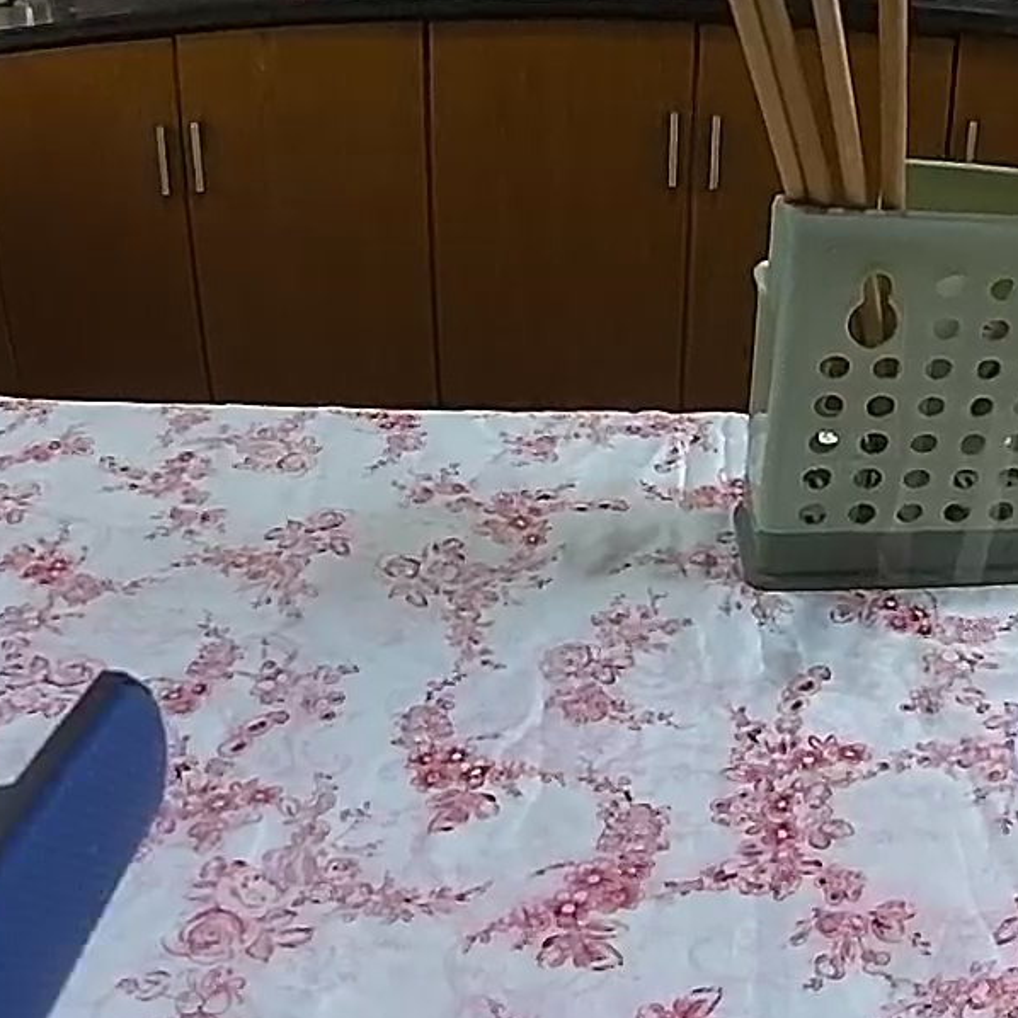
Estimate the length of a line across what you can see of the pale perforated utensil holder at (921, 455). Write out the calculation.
True size ≈ 15.3 cm
Edges: (928, 584), (967, 166)
Size in pixels = √((967 − 928)² + (584 − 166)²) = 420 px
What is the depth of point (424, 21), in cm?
137.2
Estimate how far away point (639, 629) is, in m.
0.35
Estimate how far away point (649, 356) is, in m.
1.58
